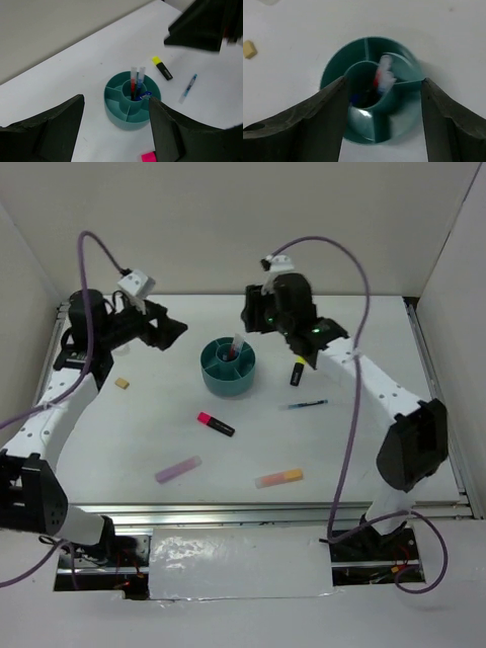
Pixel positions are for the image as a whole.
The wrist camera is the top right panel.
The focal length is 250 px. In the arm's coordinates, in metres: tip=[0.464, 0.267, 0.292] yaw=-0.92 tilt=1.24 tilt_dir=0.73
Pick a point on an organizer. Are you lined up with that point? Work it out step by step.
Organizer: pixel (395, 123)
Where the gripper would land if lowered vertically: (424, 121)
Gap right in the picture ≈ -0.044 m
Gap up in the picture ≈ -0.004 m
Picture right, in the arm's axes = (cos(yaw), sin(yaw)) = (cos(-0.92), sin(-0.92)) = (0.606, -0.796)
Picture up, in the arm's axes = (-sin(yaw), cos(yaw)) = (0.796, 0.606)
Move = gap right × picture right + gap up × picture up = -0.044 × (0.606, -0.796) + (-0.004) × (0.796, 0.606) = (-0.030, 0.033) m
New position = tip + move = (0.464, 0.267) + (-0.030, 0.033) = (0.434, 0.300) m
Distance to move = √((-0.030)² + 0.033²) = 0.045 m
Lined up (within 0.02 m)? 0.045 ≥ 0.02, so no
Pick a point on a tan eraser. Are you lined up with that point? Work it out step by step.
Tan eraser: pixel (247, 49)
Where the gripper would land if lowered vertically: (424, 121)
Gap right in the picture ≈ -0.339 m
Gap up in the picture ≈ 0.136 m
Picture right, in the arm's axes = (cos(yaw), sin(yaw)) = (cos(-0.92), sin(-0.92)) = (0.606, -0.796)
Picture up, in the arm's axes = (-sin(yaw), cos(yaw)) = (0.796, 0.606)
Move = gap right × picture right + gap up × picture up = -0.339 × (0.606, -0.796) + 0.136 × (0.796, 0.606) = (-0.097, 0.352) m
New position = tip + move = (0.464, 0.267) + (-0.097, 0.352) = (0.367, 0.619) m
Distance to move = √((-0.097)² + 0.352²) = 0.365 m
Lined up (within 0.02 m)? 0.365 ≥ 0.02, so no
